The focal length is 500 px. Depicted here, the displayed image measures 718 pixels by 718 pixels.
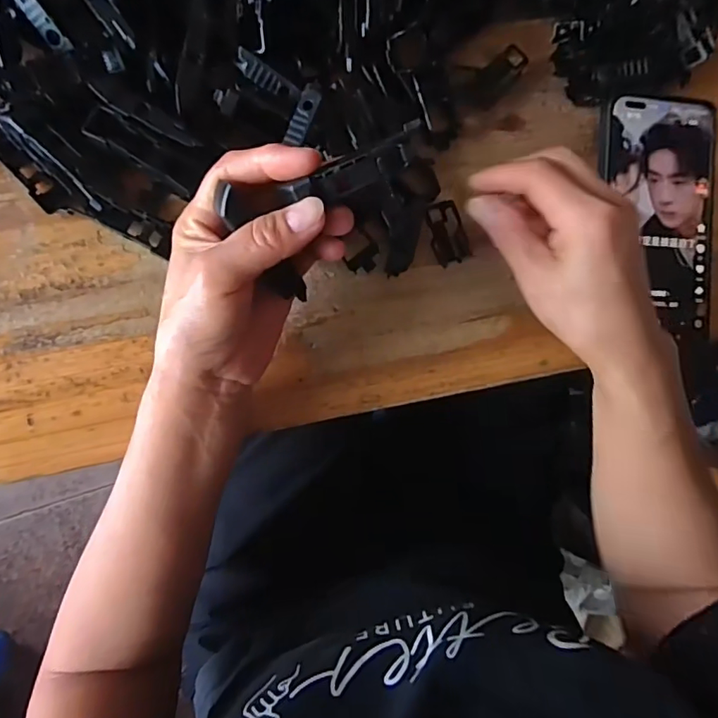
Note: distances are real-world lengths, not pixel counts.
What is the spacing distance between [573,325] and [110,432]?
10.26 inches

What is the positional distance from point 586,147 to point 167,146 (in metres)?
0.27

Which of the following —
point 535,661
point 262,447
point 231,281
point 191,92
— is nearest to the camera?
point 231,281

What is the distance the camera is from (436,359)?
321 mm

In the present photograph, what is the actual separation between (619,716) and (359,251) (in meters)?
0.25

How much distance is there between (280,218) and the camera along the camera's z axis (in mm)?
211

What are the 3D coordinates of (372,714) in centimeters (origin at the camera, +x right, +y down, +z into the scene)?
(0.5, 16.2, 23.7)

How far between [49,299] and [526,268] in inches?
10.51

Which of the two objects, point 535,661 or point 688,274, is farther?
point 688,274

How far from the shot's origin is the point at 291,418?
11.81 inches

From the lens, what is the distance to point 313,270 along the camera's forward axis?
0.31 meters

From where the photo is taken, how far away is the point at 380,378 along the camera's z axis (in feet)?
1.03

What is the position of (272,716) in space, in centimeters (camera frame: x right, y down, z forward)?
(-4.1, 16.4, 23.6)

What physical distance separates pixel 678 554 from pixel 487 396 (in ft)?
0.51

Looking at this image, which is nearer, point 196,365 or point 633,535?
point 196,365

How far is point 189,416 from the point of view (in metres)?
0.24

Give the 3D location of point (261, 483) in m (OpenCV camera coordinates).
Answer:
(-0.075, 0.093, 0.381)

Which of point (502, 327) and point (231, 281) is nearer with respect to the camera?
point (231, 281)

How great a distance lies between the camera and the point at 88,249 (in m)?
0.28

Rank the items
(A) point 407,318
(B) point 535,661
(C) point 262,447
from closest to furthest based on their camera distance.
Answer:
(B) point 535,661 → (A) point 407,318 → (C) point 262,447

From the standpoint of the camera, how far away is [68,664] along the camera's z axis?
10.89 inches

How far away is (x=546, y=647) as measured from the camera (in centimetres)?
24.3

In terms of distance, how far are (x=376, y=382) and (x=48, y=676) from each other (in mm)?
250
